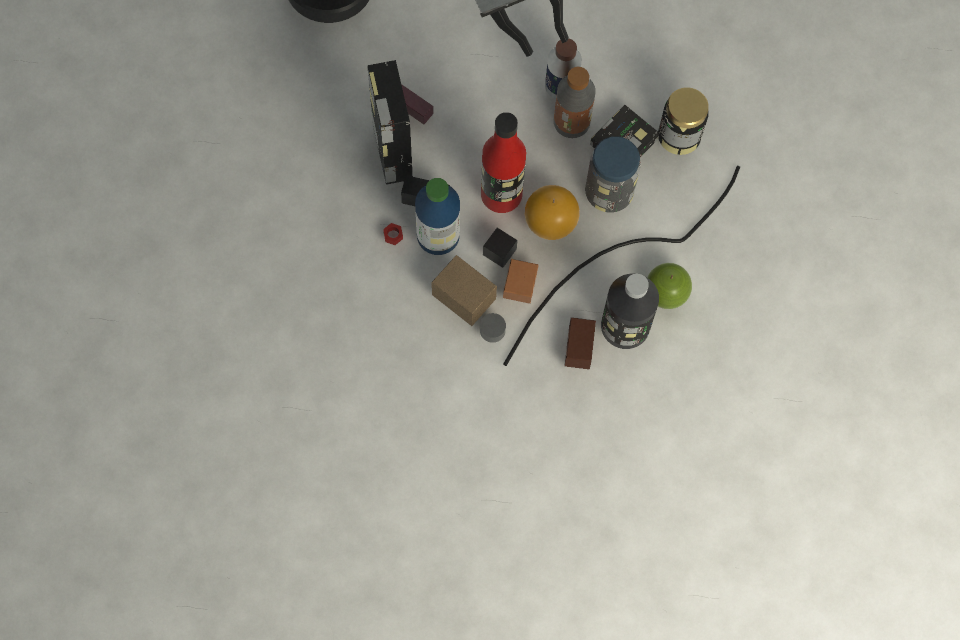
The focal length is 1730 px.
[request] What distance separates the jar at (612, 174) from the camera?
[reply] 7.8 feet or so.
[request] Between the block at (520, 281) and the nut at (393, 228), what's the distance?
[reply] Around 0.7 feet.
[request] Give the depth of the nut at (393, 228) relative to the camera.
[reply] Close to 8.1 feet.
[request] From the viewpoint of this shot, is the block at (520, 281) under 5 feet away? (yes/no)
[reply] No.
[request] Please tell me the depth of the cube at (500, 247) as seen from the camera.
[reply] About 8.0 feet.
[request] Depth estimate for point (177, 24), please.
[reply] Around 8.5 feet.
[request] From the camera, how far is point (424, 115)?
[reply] Its depth is about 8.2 feet.
